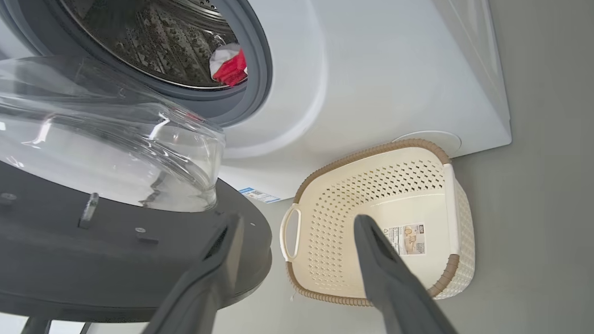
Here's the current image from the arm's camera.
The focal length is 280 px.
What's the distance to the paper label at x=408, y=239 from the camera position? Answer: Maybe 18.3 in.
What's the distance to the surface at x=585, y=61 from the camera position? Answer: Maybe 15.3 in.
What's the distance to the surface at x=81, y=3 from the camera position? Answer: Maybe 16.0 in.
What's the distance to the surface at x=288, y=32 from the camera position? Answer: Maybe 11.2 in.
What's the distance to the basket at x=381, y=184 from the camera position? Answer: Maybe 19.5 in.
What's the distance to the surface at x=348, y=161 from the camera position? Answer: Maybe 18.2 in.
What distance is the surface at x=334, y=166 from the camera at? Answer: Looks like 18.9 in.
